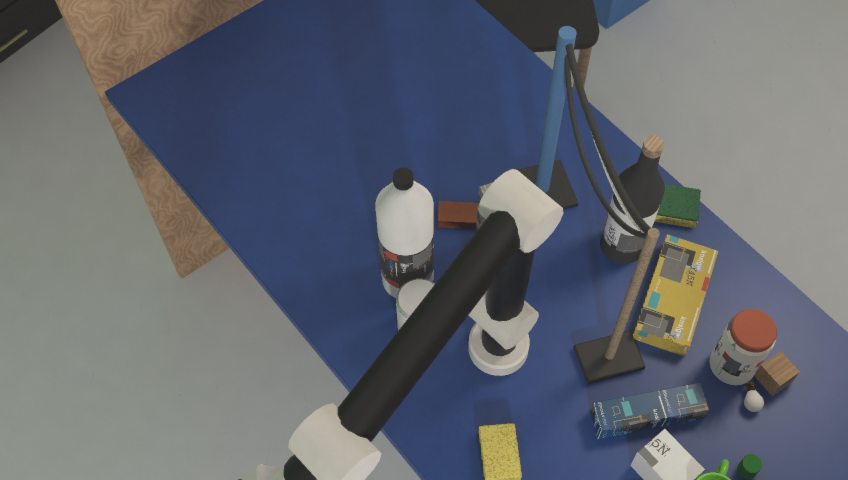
**Question:** I need the actual distance from the block at (457, 215) to the sponge at (679, 206), not the on-screen one. Give it in m. Tell me briefly.
**Answer:** Estimated: 0.39 m.

**Question:** camera to the block at (457, 215) distance pls
Give it in m. Answer in a sentence.
**Answer:** I'd say 1.80 m.

**Question:** In terms of distance from the camera, does the spot at pixel (843, 26) exceed the box at (649, 410)? Write 1 for yes and 0 for no.
**Answer:** 1

**Question:** Give the depth of the sponge at (679, 206) relative to the camera. Give it in m. Answer in a sentence.
**Answer:** That's 1.80 m.

**Question:** camera distance: the spot at pixel (669, 97) less than the spot at pixel (758, 463)? Write 1 for yes and 0 for no.
**Answer:** 0

**Question:** Length of the straight line joining the cylinder at (749, 466) and the spot at pixel (506, 447) (m)? Tell me briefly.
**Answer:** ~0.37 m

